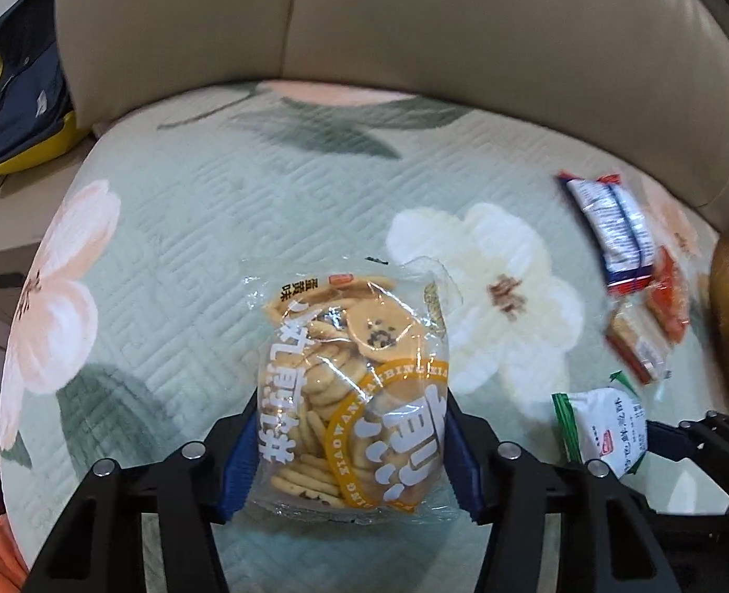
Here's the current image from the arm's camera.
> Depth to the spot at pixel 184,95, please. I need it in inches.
about 8.6in
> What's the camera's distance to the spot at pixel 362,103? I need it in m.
about 0.232m
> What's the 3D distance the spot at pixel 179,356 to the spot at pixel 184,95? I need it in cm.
about 24.2cm
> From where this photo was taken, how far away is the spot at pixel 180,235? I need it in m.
about 0.161m
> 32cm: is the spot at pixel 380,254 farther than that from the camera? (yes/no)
no
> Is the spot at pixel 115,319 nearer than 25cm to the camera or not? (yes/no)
yes
